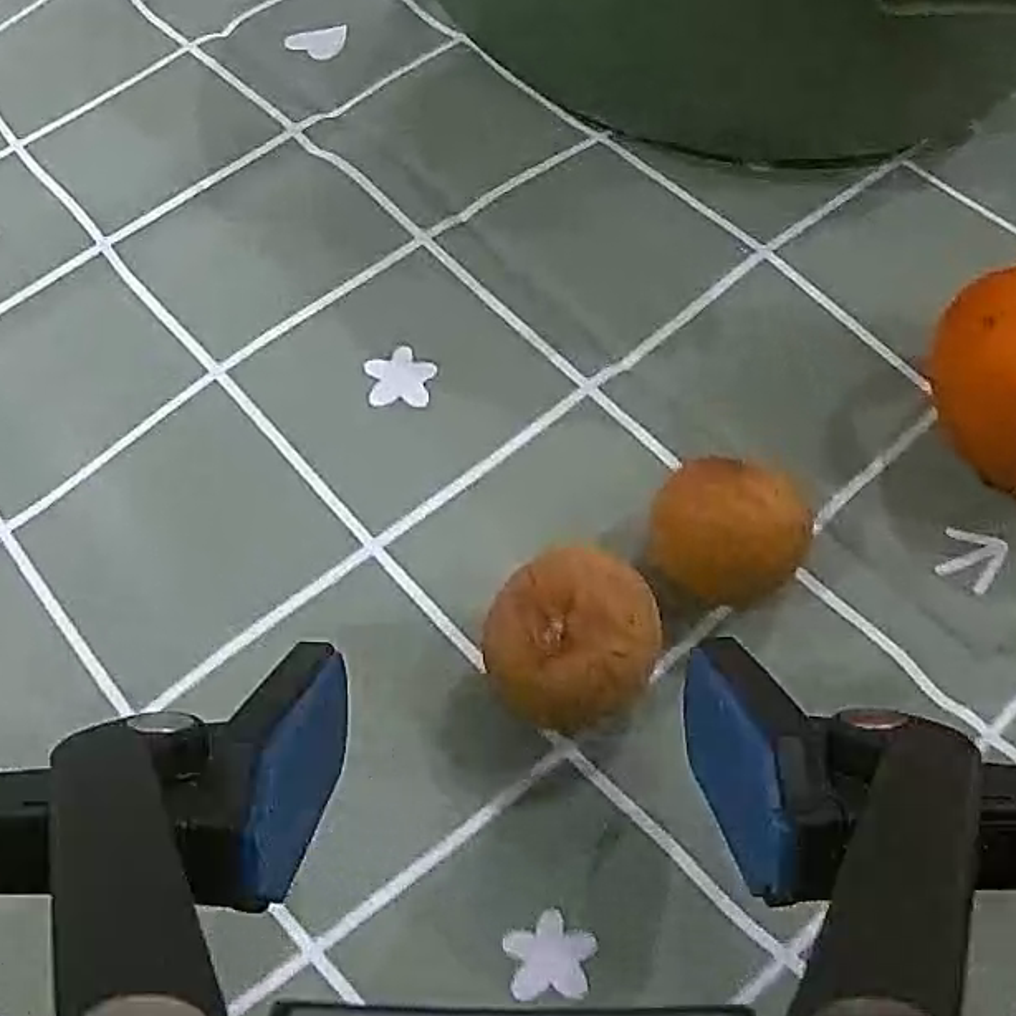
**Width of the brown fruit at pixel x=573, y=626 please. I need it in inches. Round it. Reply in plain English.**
For the brown fruit at pixel x=573, y=626, the width is 1 in.

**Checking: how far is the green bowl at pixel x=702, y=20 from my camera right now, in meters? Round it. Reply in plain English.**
From the viewpoint of this photo, the green bowl at pixel x=702, y=20 is 0.21 m away.

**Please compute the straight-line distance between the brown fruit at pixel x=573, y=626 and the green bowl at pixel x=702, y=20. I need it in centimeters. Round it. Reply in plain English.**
The actual distance between the brown fruit at pixel x=573, y=626 and the green bowl at pixel x=702, y=20 is close to 11 cm.

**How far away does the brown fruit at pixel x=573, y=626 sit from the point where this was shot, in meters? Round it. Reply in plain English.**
Measured from the camera, the brown fruit at pixel x=573, y=626 is 0.17 m away.

